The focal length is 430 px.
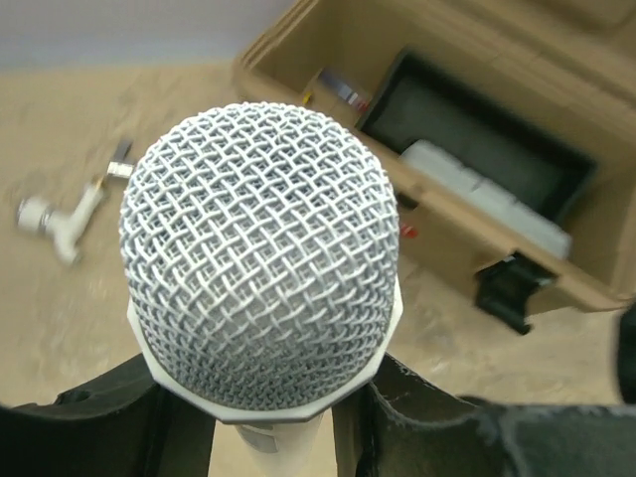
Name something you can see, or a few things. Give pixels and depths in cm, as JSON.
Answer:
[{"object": "white microphone", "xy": [260, 258], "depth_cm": 6.9}, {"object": "white pipe fitting", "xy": [73, 226], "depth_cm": 48.1}]

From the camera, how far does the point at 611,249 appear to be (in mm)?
448

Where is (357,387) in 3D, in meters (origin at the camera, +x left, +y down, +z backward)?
(-0.007, 0.028, -0.080)

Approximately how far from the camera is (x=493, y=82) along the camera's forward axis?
524mm

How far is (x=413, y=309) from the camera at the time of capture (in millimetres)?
545

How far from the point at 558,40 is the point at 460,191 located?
0.744 feet

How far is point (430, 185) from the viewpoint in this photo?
40.8cm

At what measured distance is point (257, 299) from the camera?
6.8 centimetres

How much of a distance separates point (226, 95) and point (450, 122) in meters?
0.32

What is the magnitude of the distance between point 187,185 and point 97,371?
0.46m

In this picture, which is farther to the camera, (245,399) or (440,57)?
(440,57)

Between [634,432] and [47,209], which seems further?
[47,209]

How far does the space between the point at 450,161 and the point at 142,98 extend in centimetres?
42.2

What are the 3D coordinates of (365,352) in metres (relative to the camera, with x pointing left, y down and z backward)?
(-0.009, 0.022, -0.082)

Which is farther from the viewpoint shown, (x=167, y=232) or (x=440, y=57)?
(x=440, y=57)

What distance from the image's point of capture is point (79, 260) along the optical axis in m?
0.49

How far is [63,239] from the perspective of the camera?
0.47 m

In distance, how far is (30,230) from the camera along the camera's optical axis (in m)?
0.49
